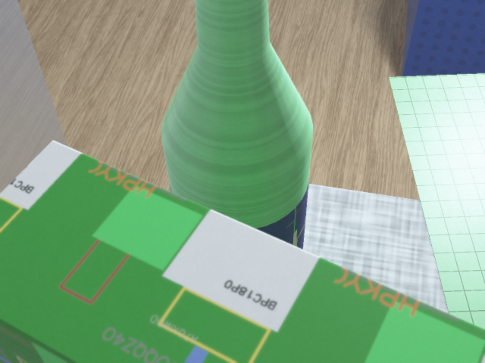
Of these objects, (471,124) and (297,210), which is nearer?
(297,210)

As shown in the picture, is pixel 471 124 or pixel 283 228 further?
pixel 471 124

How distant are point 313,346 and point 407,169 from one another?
1578 millimetres

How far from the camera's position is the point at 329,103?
1.827m

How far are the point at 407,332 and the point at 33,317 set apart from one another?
85 millimetres

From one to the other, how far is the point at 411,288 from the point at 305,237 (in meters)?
0.087

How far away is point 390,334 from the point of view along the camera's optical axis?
0.145m

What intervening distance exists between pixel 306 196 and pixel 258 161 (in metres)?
0.063

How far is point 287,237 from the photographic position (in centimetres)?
35.3

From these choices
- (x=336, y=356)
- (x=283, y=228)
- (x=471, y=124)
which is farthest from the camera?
(x=471, y=124)

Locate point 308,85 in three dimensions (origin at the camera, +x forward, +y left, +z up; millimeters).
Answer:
(1874, -188, 275)

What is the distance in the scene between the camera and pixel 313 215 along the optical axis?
52.0cm

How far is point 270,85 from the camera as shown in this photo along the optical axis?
287mm

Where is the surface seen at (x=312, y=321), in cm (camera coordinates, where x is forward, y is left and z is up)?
(14.8, -1.6, -3.2)

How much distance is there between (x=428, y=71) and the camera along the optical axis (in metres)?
1.799

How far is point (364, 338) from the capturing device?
14.5 centimetres

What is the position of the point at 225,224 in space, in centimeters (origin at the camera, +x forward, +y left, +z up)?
(16.6, 0.4, -1.1)

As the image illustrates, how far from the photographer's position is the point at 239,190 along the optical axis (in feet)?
1.003

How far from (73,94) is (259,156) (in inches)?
65.77

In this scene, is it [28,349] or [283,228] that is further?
[283,228]

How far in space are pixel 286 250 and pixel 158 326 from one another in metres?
0.036

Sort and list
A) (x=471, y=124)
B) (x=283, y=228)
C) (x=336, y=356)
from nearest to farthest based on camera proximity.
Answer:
(x=336, y=356) → (x=283, y=228) → (x=471, y=124)

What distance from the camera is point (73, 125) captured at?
1.794 meters
